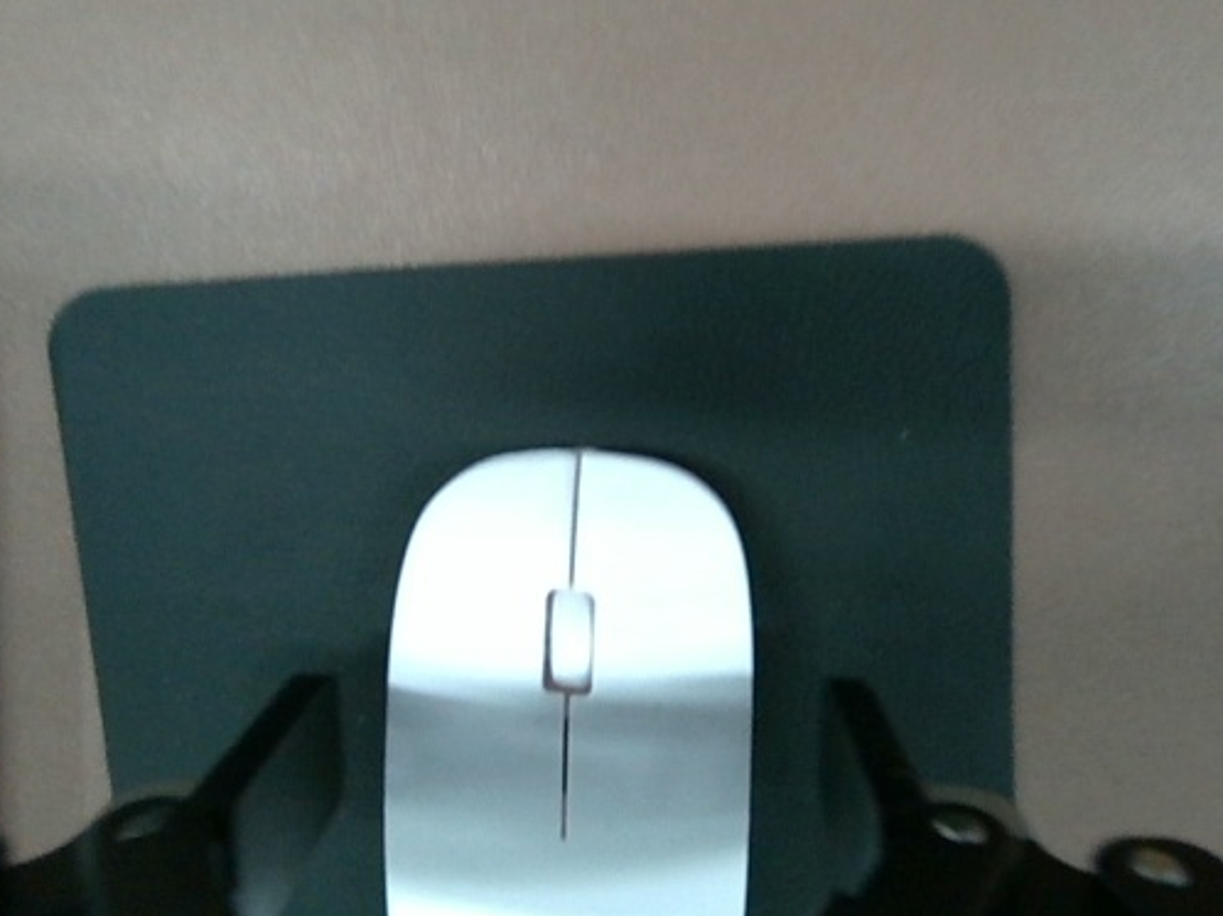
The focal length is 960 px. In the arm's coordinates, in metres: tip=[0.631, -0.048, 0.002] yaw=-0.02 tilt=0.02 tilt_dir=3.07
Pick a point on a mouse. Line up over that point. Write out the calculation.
Mouse: at (566, 706)
Going straight down, the gripper lands at: (579, 743)
Gap right in the image ≈ 0.000 m
Gap up in the image ≈ 0.014 m
Image right, in the arm's axes = (cos(yaw), sin(yaw)) = (cos(-0.02), sin(-0.02)) = (1.000, -0.020)
Image up, in the arm's axes = (-sin(yaw), cos(yaw)) = (0.020, 1.000)
Move = gap right · image right + gap up · image up = 0.000 · (1.000, -0.020) + 0.014 · (0.020, 1.000) = (0.000, 0.014) m
Target = tip + move = (0.631, -0.048) + (0.000, 0.014) = (0.631, -0.034) m
Length of the move = √(0.000² + 0.014²) = 0.014 m
Lined up to begin with (within 0.02 m)? 0.014 < 0.02, so yes
